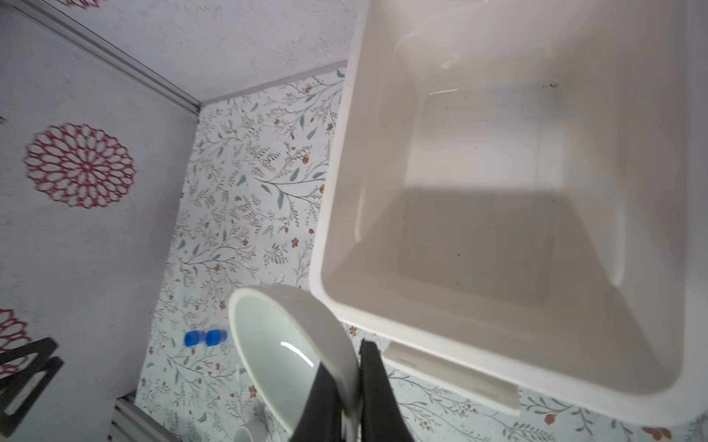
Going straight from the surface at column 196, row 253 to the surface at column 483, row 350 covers 60.7 cm.
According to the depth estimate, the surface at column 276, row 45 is 50.2 cm from the camera.
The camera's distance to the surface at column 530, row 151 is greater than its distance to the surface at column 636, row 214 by 13.5 cm.
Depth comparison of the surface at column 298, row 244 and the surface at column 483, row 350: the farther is the surface at column 298, row 244.
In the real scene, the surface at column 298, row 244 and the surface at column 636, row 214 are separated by 40.8 cm, point to point.
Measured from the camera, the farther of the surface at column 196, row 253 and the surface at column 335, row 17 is the surface at column 196, row 253.
